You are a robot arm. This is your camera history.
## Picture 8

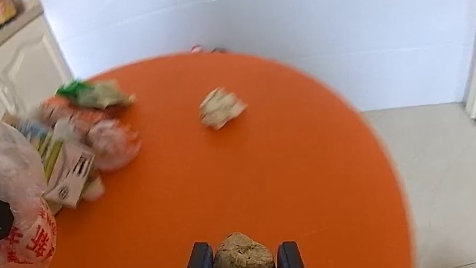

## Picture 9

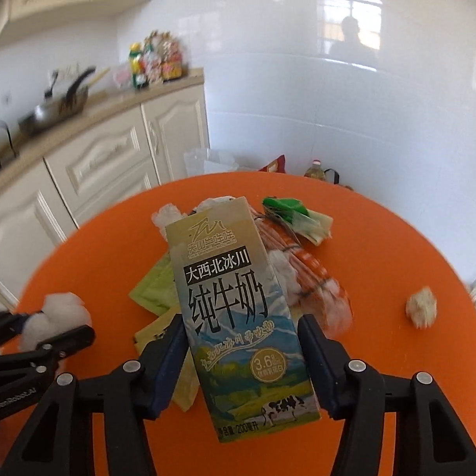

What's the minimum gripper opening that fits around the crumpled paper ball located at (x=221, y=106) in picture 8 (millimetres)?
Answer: Approximately 40 millimeters.
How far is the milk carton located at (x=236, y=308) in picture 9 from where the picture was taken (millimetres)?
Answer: Approximately 100 millimeters.
